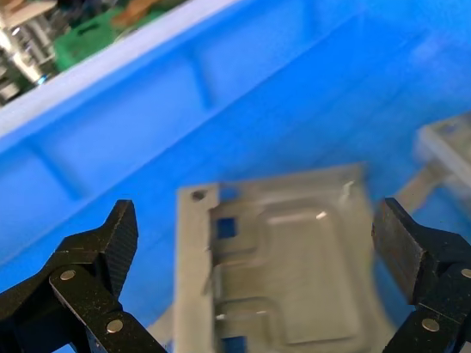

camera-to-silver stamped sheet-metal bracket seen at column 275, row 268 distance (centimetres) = 19.4
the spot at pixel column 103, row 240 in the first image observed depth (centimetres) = 12.5
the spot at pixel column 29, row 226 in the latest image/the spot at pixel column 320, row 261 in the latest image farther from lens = spot at pixel column 29, row 226 in the latest image
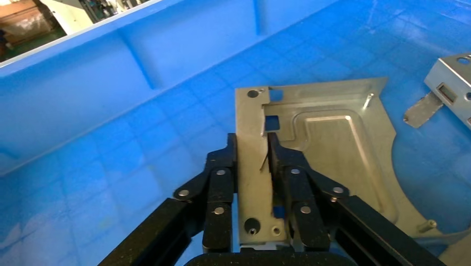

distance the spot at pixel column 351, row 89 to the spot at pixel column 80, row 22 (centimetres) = 222.3
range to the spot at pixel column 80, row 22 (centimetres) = 181.1
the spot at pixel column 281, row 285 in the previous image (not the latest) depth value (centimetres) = 18.7
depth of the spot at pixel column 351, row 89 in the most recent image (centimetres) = 18.3
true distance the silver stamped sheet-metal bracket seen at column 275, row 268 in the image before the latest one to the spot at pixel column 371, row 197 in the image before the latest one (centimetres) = 7.2
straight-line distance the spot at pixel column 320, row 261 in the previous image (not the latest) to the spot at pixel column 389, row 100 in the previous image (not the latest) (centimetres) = 13.7
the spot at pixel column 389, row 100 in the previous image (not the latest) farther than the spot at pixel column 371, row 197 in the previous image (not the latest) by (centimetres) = 4.8
